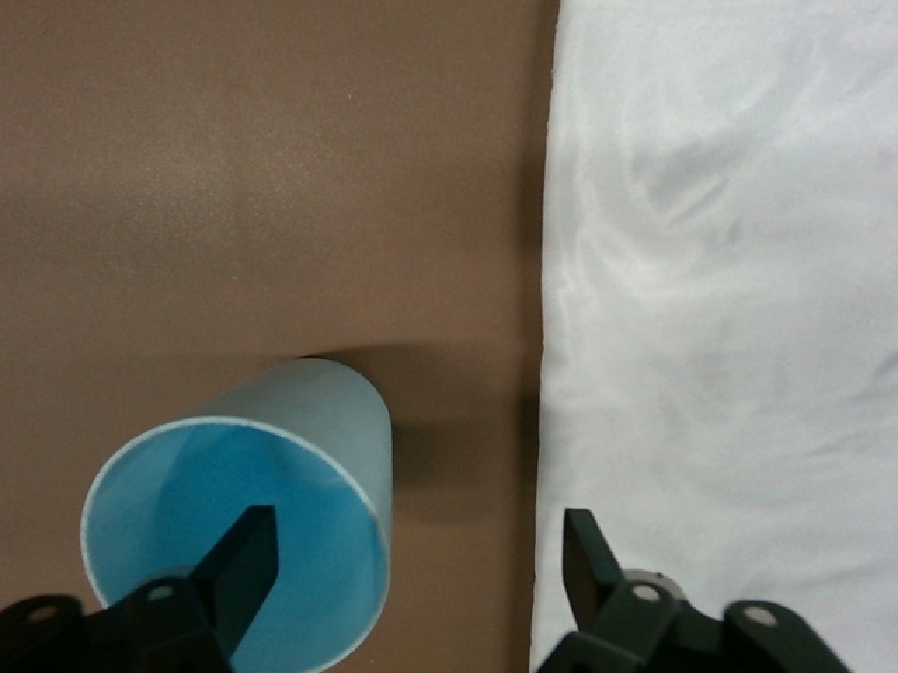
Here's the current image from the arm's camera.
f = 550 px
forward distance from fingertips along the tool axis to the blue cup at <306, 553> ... 1.8 cm
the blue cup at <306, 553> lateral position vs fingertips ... 3.9 cm left
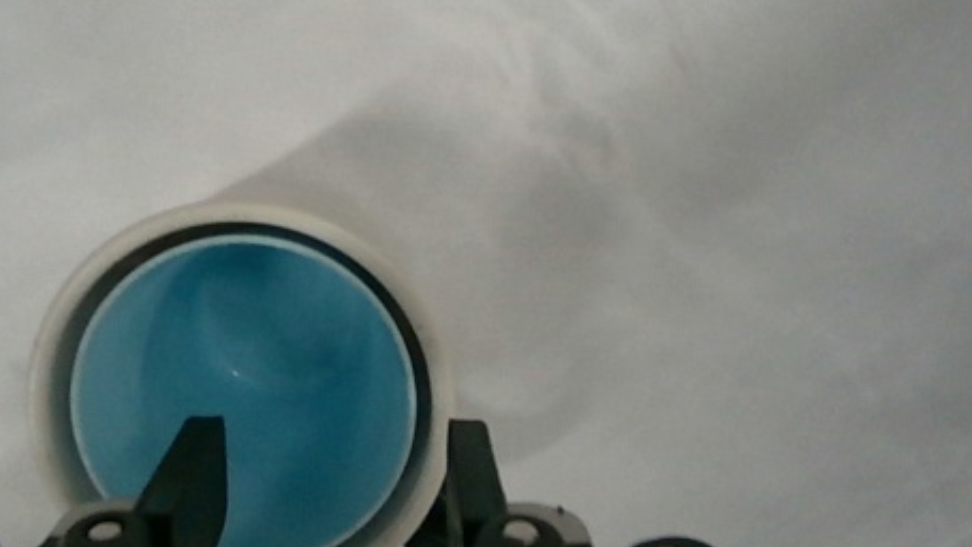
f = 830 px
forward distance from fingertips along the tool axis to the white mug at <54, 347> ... 1.8 cm
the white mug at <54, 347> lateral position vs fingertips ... 6.2 cm left
